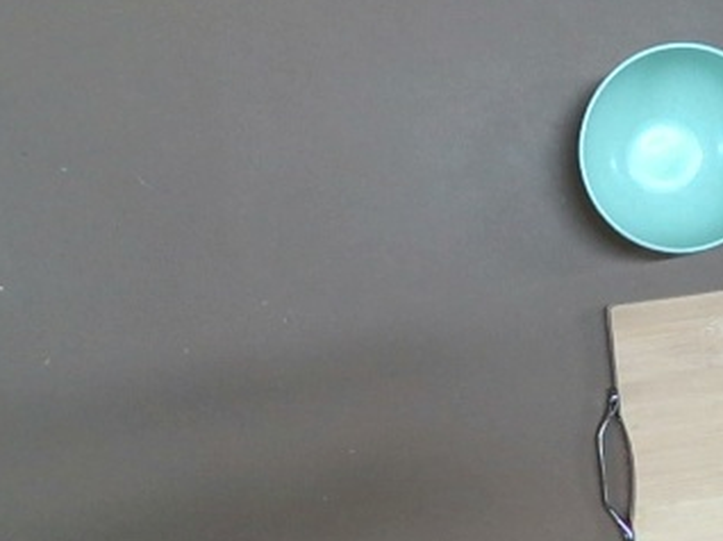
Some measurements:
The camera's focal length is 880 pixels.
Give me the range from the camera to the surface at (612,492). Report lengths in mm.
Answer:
about 606 millimeters
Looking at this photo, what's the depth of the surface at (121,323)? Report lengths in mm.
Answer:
about 641 millimeters
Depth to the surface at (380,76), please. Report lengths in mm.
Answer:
about 614 millimeters
